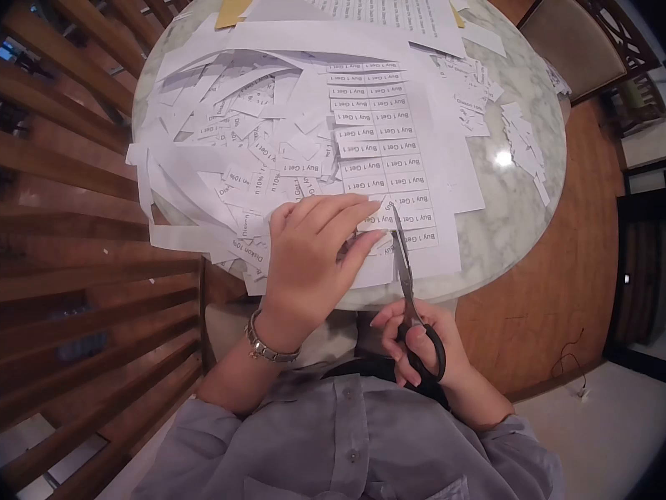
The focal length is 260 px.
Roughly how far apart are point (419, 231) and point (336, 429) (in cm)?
20.5

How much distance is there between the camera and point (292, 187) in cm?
23.6

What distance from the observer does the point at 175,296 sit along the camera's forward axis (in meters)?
0.722

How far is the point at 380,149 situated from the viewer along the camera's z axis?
229 mm

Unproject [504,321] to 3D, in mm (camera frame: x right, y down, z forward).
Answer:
(808, 337, 973)

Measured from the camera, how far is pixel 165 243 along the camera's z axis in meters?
0.248

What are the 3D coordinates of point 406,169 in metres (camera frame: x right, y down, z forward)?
(0.070, -0.076, 0.229)

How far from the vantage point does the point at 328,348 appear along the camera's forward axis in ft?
1.150

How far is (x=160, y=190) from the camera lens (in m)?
0.235

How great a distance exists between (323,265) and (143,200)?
0.244 meters

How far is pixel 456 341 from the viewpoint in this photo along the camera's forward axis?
7.59 inches

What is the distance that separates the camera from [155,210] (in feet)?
0.800

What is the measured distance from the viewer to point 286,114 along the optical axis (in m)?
0.230

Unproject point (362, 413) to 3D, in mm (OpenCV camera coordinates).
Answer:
(31, 162, 217)

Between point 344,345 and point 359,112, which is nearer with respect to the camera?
point 359,112

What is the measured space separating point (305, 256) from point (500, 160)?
25.7cm

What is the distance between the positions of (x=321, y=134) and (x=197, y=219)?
15.2 cm

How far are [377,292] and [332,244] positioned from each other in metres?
0.095

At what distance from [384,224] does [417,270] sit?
5.3 cm
